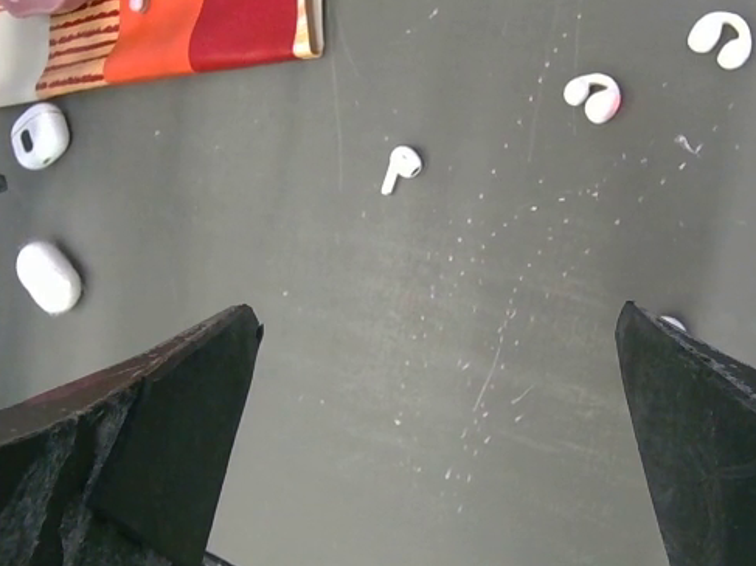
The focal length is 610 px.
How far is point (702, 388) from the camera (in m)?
0.101
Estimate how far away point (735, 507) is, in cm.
9.0
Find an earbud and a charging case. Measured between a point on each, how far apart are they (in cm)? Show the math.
Earbud: pixel (604, 103), depth ≈ 30.1 cm
Charging case: pixel (39, 137), depth ≈ 47.8 cm
Difference across the image ≈ 40.4 cm
Depth difference = 47.8 - 30.1 = 17.7 cm
Straight-line distance = √(difference across the image² + depth difference²) = √(40.4² + 17.7²) = 44.1 cm
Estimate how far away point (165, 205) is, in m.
0.446
